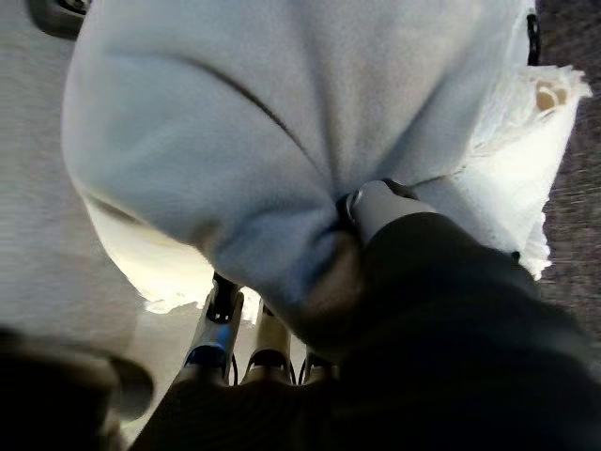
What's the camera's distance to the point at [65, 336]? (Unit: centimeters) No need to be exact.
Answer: I'd estimate 34 cm.
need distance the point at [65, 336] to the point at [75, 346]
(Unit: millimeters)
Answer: That's roughly 16 mm.
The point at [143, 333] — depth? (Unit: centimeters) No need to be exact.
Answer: Looks like 37 cm.
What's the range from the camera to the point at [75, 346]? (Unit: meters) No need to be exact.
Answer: It's about 0.35 m away.
